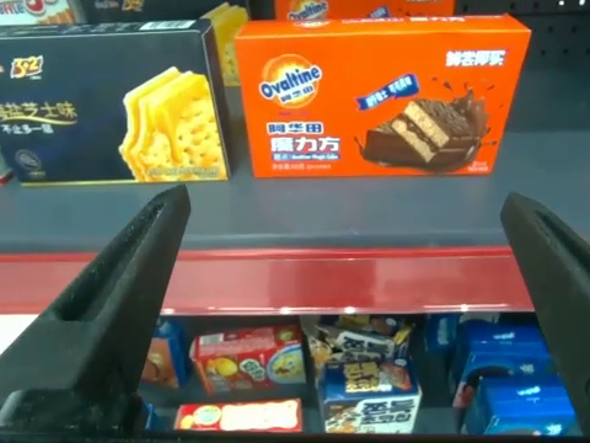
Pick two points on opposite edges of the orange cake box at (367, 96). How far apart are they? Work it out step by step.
Actual span: about 17.4 cm
Endpoints: (243, 99), (512, 94)
Span in pixels = sqrt((512 - 243)^2 + (99 - 94)^2) = 269 px
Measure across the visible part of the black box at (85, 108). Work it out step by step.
Actual span: about 10.9 cm
Endpoints: (83, 25), (88, 181)
Span in pixels = sqrt((88 - 83)^2 + (181 - 25)^2) = 156 px
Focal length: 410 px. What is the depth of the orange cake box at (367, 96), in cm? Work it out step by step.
Depth = focal length * actual span / span in pixels = 410 * 17.4 / 269 = 26.5 cm
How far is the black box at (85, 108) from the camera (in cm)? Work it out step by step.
Depth = focal length * actual span / span in pixels = 410 * 10.9 / 156 = 28.6 cm
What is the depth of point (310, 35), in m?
0.237
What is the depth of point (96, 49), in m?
0.241
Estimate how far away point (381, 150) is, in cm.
28.5
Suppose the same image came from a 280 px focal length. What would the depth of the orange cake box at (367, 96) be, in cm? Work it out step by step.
Depth = focal length * actual span / span in pixels = 280 * 17.4 / 269 = 18.1 cm
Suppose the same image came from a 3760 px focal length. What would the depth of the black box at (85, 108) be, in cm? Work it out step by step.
Depth = focal length * actual span / span in pixels = 3760 * 10.9 / 156 = 262.7 cm
